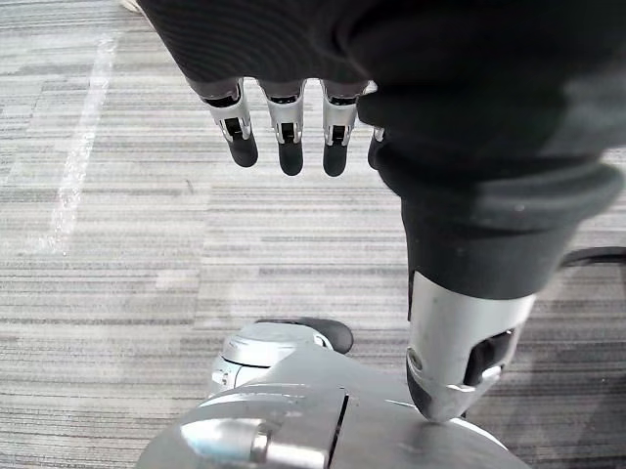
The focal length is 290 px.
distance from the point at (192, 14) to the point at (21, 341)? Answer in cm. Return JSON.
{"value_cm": 73.5}
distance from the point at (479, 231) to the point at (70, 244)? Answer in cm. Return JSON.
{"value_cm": 74.8}
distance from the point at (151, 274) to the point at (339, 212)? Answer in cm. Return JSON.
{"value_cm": 38.8}
